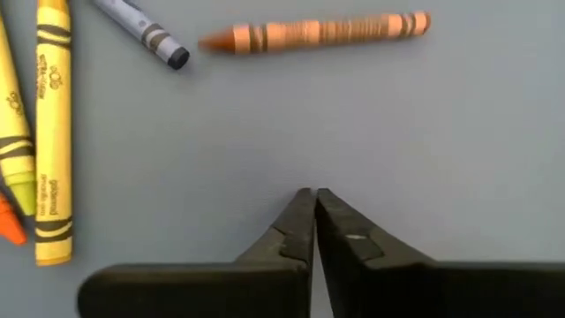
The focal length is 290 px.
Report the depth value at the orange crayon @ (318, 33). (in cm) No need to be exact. It's roughly 11cm from the lens.
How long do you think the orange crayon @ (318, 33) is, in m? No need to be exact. 0.09m.
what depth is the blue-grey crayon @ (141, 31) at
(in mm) 93mm or so.
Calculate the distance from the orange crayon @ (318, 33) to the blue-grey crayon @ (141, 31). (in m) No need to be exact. About 0.06m, straight-line.
